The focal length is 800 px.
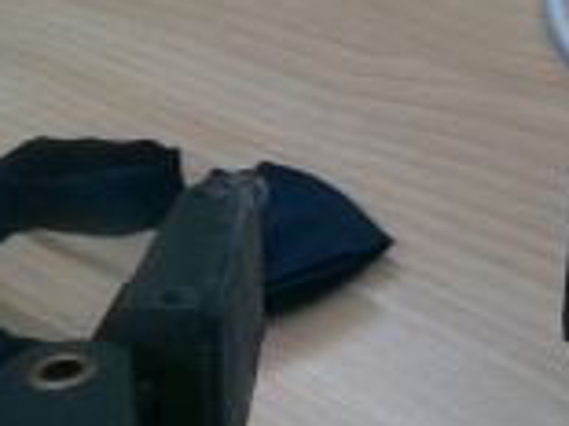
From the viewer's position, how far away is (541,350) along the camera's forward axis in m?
0.169

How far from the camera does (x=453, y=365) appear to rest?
172 mm

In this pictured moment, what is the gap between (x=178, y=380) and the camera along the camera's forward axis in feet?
0.243

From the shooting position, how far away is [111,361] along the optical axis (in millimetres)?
71

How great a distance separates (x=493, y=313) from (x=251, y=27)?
0.135 meters

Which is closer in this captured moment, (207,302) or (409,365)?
(207,302)

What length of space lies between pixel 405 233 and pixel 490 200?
0.91 inches

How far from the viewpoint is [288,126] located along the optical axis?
0.759 feet

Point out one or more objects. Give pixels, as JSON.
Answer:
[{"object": "bow tie", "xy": [60, 211]}]

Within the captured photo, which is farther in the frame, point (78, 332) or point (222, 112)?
point (222, 112)

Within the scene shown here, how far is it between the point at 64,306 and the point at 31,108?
0.085 meters

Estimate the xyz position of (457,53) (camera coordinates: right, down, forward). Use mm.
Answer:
(52, -48, 236)

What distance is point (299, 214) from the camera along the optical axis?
0.644 ft

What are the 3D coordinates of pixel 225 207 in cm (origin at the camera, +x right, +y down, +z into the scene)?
(-0.7, -0.1, 9.5)

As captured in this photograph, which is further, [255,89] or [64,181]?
[255,89]

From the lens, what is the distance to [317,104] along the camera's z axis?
0.770ft

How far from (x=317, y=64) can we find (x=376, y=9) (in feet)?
0.099

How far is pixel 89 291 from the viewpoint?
0.683 feet
